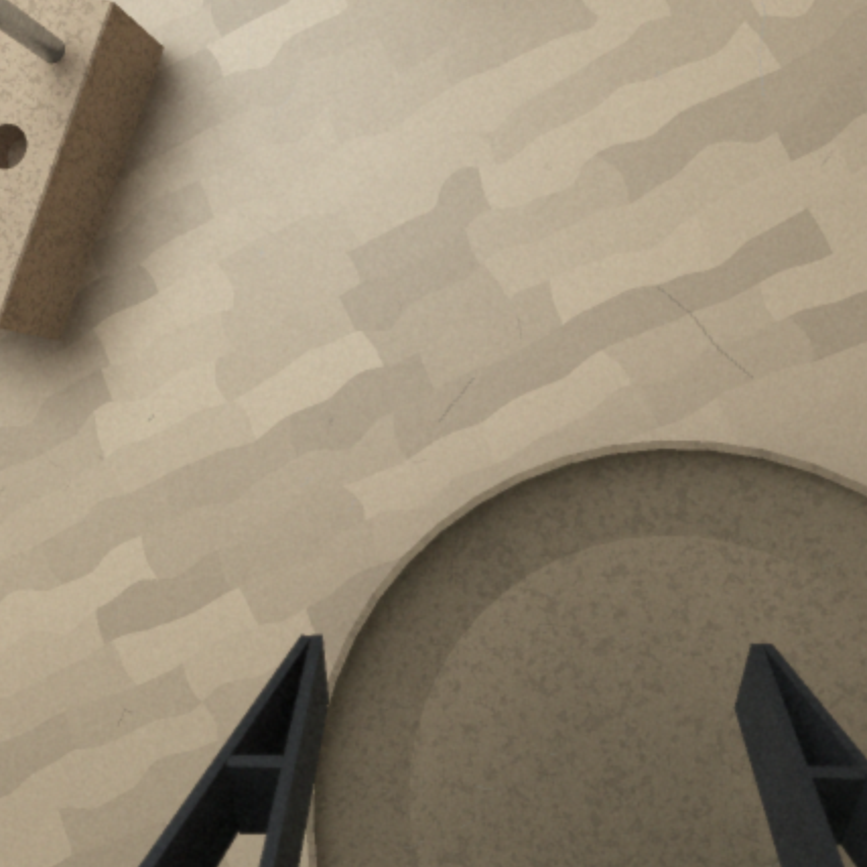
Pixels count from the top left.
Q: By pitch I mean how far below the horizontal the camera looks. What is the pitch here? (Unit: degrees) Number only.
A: 78
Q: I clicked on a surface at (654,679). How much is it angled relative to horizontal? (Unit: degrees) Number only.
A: 0
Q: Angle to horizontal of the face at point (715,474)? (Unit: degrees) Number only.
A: 30
